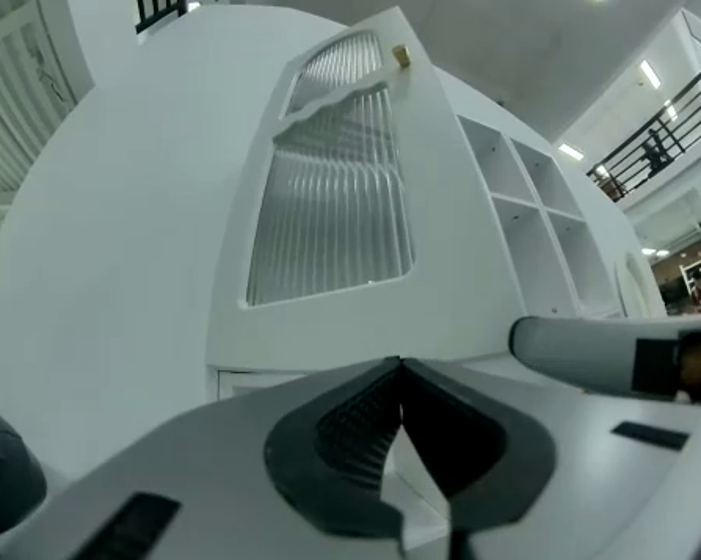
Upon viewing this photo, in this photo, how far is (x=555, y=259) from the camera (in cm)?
45.0

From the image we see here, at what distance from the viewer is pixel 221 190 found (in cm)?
62.0

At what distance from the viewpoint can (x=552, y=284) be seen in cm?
46.4

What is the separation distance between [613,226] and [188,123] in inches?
102.99

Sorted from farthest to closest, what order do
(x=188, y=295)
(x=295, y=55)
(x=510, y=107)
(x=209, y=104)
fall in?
(x=510, y=107)
(x=295, y=55)
(x=209, y=104)
(x=188, y=295)

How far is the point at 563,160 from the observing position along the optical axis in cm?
120.0

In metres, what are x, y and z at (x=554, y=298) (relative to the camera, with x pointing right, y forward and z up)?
(0.500, 0.462, -0.068)

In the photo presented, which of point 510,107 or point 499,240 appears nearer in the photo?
point 499,240

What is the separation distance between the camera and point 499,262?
130mm

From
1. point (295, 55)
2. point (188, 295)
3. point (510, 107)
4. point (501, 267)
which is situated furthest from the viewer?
point (510, 107)

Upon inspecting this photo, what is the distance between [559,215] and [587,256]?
0.21 m

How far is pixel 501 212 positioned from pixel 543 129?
5.77 m

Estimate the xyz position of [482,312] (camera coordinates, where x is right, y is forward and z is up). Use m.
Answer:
(0.079, 0.131, -0.023)

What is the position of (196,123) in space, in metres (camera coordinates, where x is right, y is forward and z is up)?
(-0.569, 0.674, 0.515)

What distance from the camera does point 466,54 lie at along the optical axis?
9.063 ft

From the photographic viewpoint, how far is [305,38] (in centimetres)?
102.8

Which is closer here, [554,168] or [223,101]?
[554,168]

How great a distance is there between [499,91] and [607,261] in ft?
14.83

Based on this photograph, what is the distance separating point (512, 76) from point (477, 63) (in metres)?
0.78

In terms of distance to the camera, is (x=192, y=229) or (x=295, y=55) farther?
(x=295, y=55)

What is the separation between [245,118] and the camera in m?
0.71

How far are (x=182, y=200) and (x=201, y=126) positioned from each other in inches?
12.48

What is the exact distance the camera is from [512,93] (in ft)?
10.12
